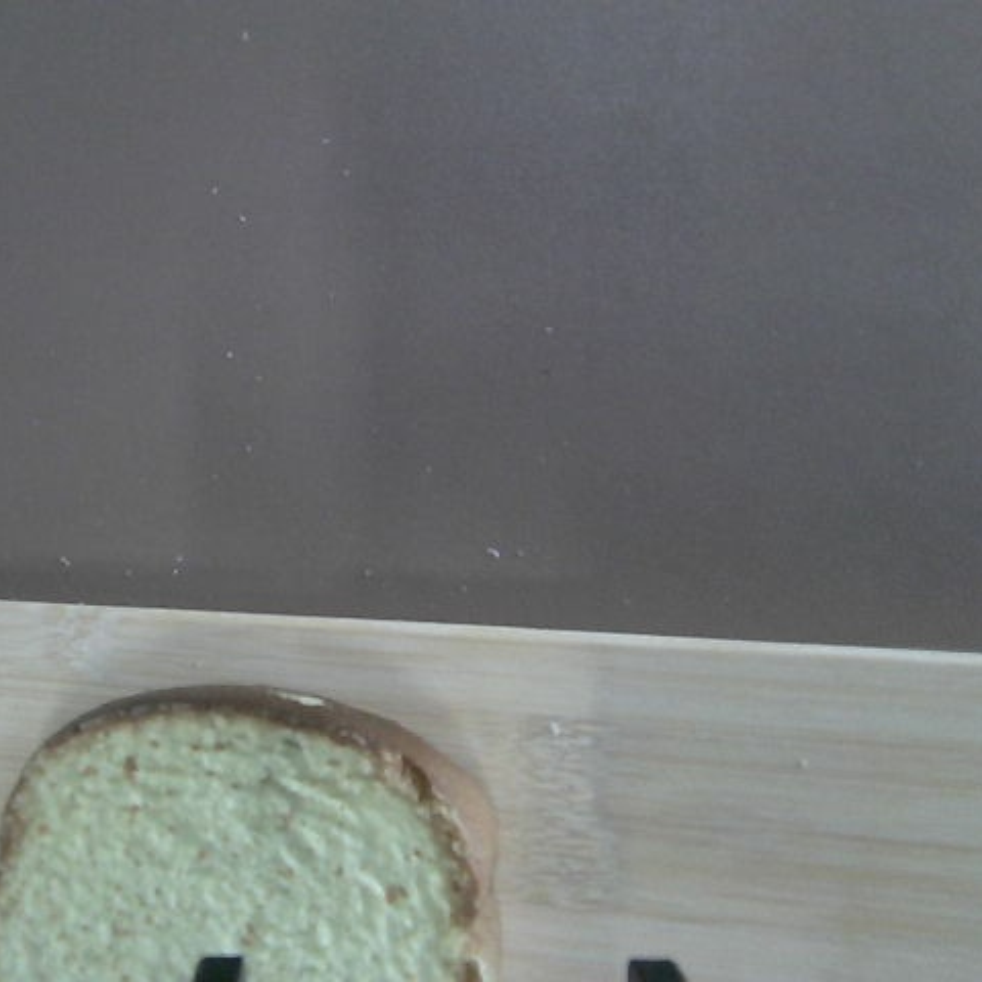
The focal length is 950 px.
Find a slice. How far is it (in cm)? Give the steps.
Location: (230, 862)
Edges: (1, 834), (494, 834)
Size in pixels = 494 − 1 = 493 px
Real size ≈ 10.5 cm
Distance from the camera = focal length × real size / size in pixels = 950 × 10.5 / 493 = 20.2 cm
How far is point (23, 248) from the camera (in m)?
0.26
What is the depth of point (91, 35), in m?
0.26
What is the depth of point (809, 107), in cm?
21.3
